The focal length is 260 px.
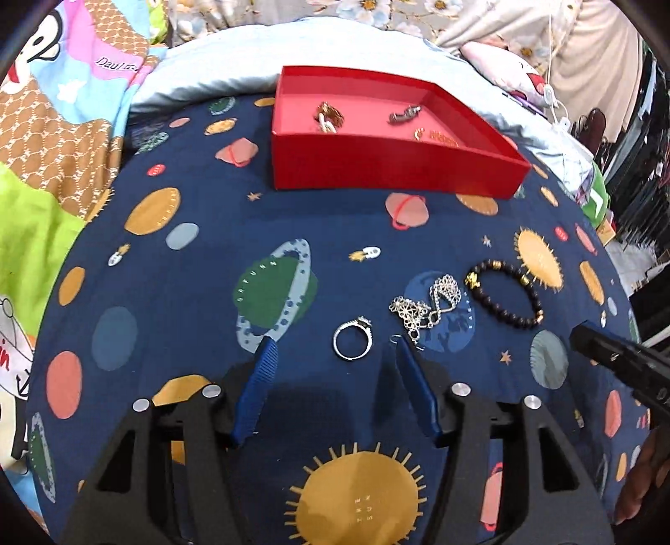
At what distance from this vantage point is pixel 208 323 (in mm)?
127

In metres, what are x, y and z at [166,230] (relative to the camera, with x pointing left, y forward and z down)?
(0.123, 0.157, -0.030)

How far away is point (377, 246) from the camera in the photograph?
167mm

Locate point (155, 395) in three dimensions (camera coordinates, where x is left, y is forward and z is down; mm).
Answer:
(94, 99, 64)

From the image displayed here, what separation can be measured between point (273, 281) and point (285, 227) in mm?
42

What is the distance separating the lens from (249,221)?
16.8cm

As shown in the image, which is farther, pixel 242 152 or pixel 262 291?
pixel 242 152

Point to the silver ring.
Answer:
[353,337]

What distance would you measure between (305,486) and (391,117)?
35.8 cm

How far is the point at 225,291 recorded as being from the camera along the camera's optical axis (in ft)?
0.452

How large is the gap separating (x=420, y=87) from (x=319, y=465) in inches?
18.31

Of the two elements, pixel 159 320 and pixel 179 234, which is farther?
pixel 179 234

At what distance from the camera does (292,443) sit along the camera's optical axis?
10.0cm

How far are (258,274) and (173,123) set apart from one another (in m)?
0.295

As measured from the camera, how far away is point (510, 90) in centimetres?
62.2

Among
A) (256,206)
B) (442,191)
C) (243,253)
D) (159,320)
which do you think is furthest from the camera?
(442,191)

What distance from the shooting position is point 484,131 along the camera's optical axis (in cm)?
23.9

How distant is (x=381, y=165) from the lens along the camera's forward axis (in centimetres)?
17.8
